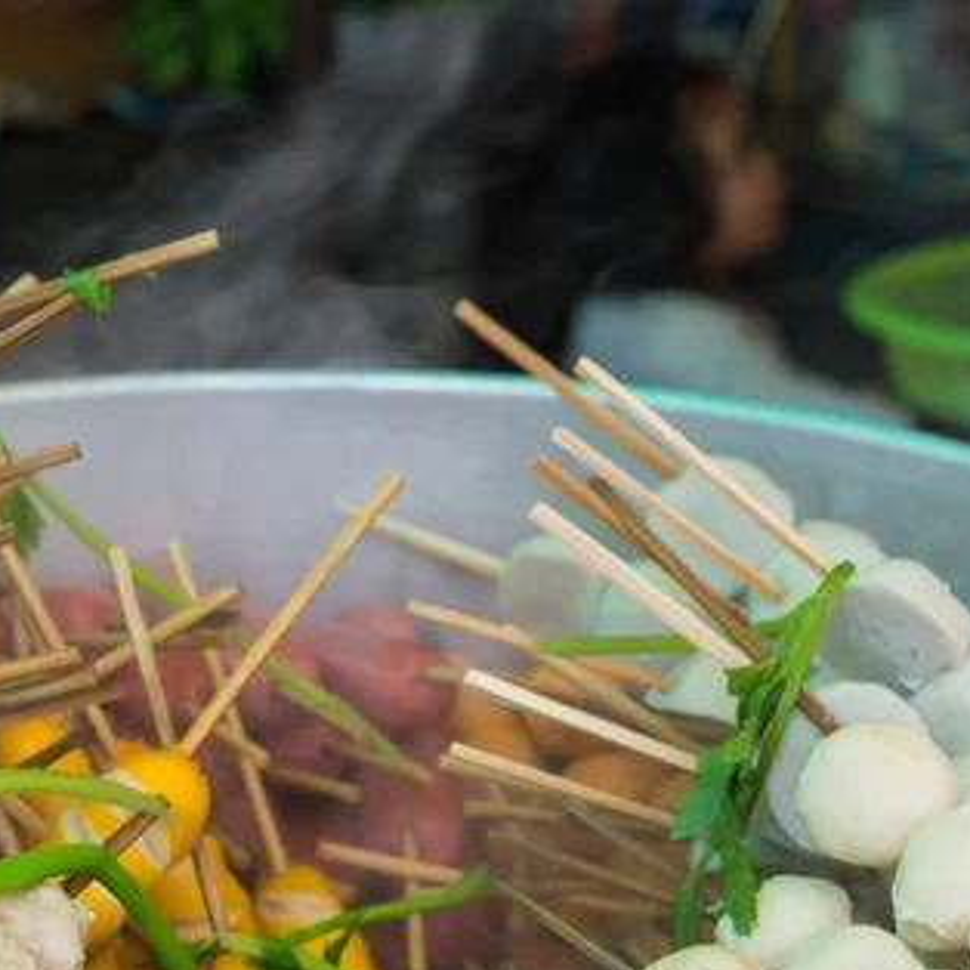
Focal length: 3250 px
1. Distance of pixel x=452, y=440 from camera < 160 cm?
yes
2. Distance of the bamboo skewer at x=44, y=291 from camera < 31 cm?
no
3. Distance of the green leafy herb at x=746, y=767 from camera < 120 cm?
yes
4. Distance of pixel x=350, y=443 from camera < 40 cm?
no
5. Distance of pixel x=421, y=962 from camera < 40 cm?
no
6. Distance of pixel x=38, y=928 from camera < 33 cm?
no
